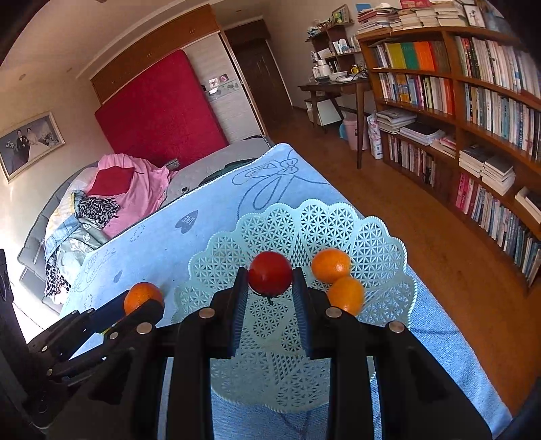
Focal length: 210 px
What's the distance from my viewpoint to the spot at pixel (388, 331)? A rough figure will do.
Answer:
63 millimeters
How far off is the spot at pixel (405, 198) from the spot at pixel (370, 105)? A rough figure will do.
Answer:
976 millimeters
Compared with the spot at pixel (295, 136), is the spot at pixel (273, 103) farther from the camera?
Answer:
Yep
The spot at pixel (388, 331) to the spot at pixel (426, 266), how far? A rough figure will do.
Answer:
1044 millimeters
